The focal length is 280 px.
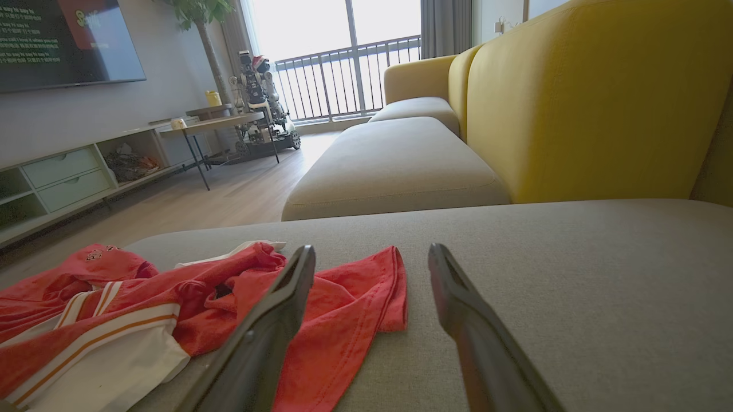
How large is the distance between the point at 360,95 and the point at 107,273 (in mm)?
3294

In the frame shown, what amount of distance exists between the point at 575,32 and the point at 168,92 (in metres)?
2.980

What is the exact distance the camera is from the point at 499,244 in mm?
332

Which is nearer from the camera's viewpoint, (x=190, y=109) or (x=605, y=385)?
(x=605, y=385)

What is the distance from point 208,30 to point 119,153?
1.590 metres

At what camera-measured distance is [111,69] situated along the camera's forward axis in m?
1.942

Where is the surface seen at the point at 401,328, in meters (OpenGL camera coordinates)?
(0.028, -0.100, -0.228)

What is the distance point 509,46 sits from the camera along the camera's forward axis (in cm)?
70.2

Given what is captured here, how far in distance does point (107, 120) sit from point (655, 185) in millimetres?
2878

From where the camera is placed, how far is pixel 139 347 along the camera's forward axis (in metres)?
0.235

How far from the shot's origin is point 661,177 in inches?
18.43

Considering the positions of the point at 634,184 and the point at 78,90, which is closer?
the point at 634,184

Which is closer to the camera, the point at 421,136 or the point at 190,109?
the point at 421,136

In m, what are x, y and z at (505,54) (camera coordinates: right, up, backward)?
(0.357, 0.390, -0.726)

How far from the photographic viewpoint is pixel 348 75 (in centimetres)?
329.3

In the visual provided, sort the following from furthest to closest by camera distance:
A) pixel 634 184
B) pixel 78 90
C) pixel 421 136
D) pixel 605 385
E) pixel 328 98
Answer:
1. pixel 328 98
2. pixel 78 90
3. pixel 421 136
4. pixel 634 184
5. pixel 605 385

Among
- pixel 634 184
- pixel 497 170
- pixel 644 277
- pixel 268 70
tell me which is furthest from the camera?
pixel 268 70

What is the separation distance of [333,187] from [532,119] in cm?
45.2

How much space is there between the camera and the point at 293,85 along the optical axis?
3.447 metres

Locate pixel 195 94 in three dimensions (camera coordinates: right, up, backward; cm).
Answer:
(-166.9, 107.8, -273.1)

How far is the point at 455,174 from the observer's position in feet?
2.232

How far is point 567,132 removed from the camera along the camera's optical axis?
50.1 centimetres

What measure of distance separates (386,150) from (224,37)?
3.176 metres
